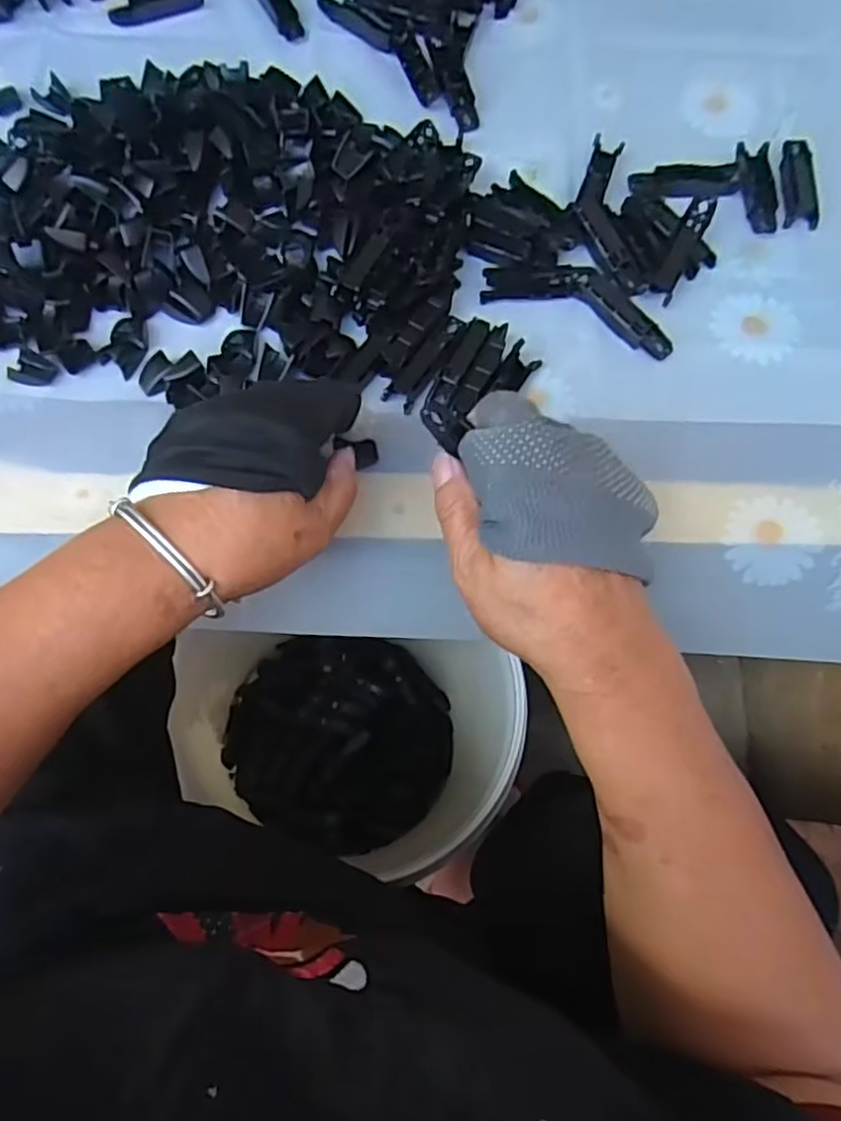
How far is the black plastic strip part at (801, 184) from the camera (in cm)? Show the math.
Edge pixels: (801, 139), (808, 229)
Actual size ≈ 5.5 cm
Size in the image = √((808 − 801)² + (229 − 139)²) = 90 px
Focal length ≈ 680 px
Distance = focal length × actual size ÷ size in the image = 680 × 5.5 ÷ 90 = 41.6 cm
